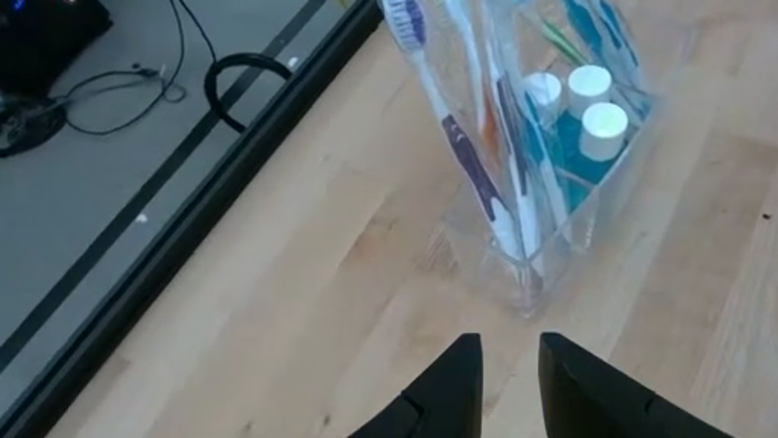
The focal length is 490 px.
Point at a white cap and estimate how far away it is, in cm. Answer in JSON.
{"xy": [604, 116], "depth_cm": 24.6}
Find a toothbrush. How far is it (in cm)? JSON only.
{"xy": [415, 40], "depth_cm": 22.0}
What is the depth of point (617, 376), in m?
0.08
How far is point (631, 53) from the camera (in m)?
0.28
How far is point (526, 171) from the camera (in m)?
0.25
